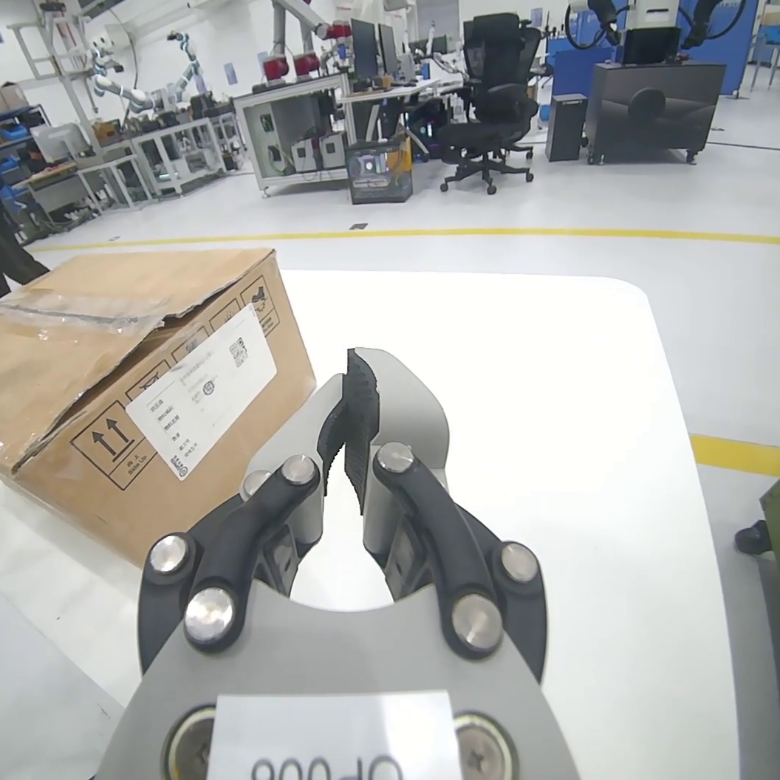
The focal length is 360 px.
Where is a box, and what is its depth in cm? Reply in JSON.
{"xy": [123, 388], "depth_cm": 20.9}
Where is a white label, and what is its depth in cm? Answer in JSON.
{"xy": [208, 388], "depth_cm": 26.8}
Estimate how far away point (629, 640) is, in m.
0.20
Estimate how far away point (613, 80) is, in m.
2.36
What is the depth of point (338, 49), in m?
2.88
